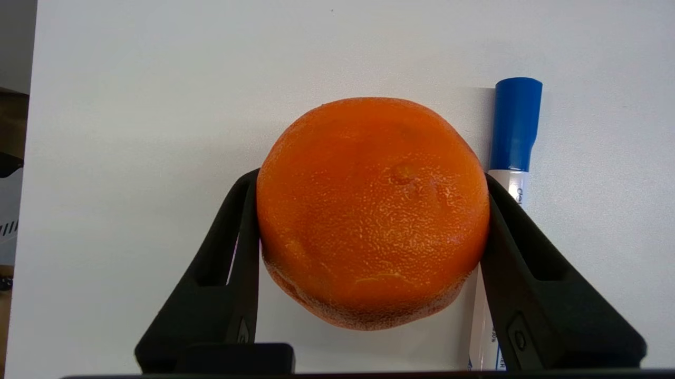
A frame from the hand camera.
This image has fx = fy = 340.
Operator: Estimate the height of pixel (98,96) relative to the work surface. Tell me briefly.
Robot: It's 0.0 cm up.
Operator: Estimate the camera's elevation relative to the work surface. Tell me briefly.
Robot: The camera is at 16.2 cm.
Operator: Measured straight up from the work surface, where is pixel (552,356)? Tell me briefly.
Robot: Its height is 9.1 cm.
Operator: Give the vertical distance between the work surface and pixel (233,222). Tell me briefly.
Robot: It's 6.5 cm up.
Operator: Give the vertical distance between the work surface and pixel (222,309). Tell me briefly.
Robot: It's 9.2 cm up.
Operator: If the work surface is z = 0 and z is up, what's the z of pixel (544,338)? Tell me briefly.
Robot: Its height is 8.8 cm.
